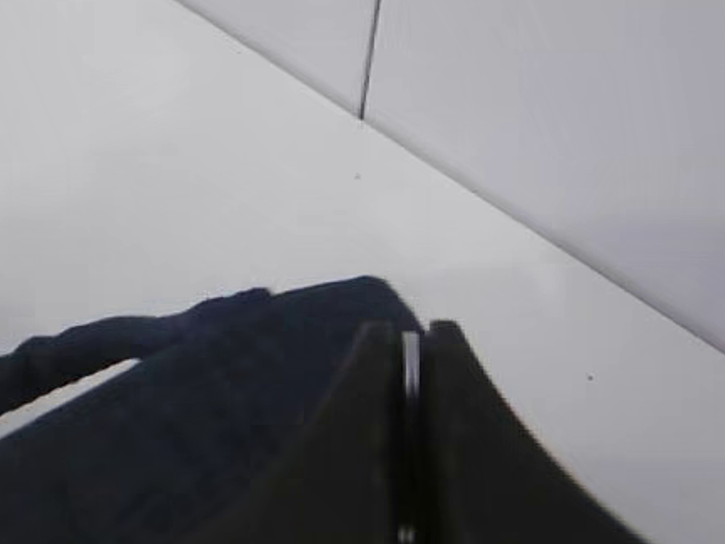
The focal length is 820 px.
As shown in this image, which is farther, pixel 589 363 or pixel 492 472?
pixel 589 363

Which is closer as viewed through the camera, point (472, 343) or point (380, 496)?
point (380, 496)

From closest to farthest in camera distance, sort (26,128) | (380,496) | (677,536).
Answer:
1. (380,496)
2. (677,536)
3. (26,128)

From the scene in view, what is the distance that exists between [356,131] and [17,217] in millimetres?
183

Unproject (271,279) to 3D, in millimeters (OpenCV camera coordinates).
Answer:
(-44, 3, 407)

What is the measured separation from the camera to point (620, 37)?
1.099 feet

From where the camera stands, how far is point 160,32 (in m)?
0.513

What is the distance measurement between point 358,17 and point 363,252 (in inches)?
4.91

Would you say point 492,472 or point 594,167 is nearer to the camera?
point 492,472

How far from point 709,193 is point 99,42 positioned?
361 millimetres

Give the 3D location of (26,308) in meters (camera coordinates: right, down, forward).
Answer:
(-0.151, 0.016, 0.388)

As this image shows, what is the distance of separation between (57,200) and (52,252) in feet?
0.111

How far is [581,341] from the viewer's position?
39.9cm

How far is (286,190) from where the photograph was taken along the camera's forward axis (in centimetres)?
44.3

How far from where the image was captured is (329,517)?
74mm

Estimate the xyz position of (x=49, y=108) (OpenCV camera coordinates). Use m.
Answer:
(-0.173, -0.091, 0.466)

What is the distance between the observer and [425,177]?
18.02 inches

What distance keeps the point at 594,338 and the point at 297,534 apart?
35.1cm

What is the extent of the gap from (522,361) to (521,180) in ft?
0.317

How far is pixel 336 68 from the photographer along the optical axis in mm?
464

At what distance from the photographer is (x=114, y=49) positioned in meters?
0.500

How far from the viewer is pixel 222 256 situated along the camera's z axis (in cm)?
41.4

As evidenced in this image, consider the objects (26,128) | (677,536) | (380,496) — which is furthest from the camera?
(26,128)
